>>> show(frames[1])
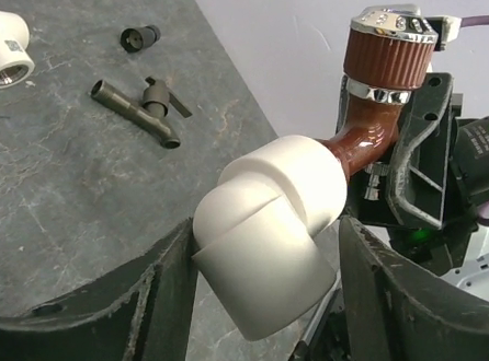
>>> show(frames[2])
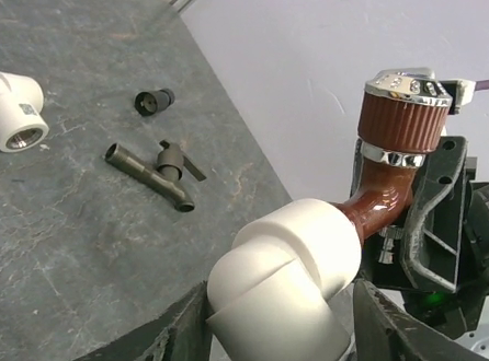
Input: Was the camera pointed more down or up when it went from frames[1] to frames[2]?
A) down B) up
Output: B) up
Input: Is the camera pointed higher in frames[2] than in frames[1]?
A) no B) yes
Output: B) yes
